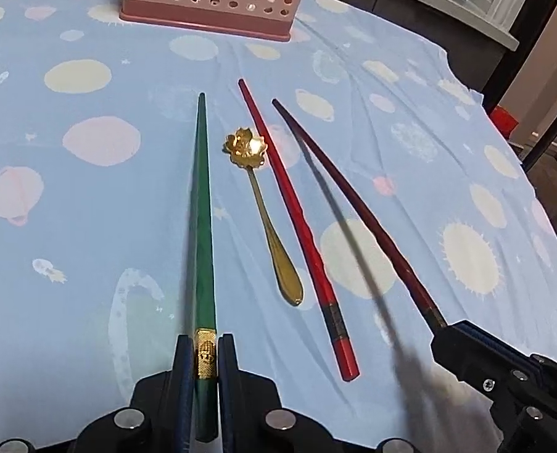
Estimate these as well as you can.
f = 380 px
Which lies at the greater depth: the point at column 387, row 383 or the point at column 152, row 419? the point at column 387, row 383
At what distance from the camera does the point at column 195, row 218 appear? 20.0 centimeters
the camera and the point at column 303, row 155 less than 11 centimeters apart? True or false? false
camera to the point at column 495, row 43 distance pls 92.8 centimeters
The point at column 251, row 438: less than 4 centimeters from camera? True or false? false
